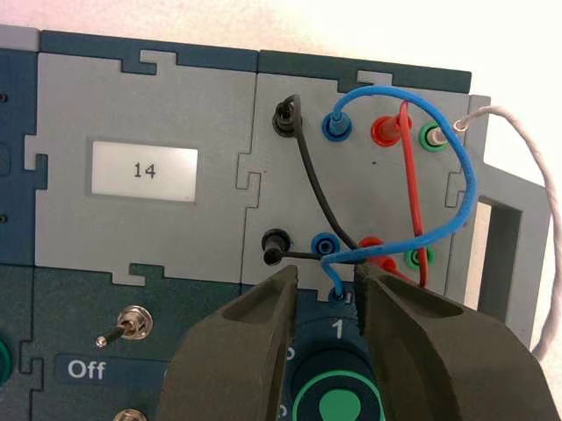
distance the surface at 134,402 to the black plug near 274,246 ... 0.11m
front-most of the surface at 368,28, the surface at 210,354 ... The surface at 210,354
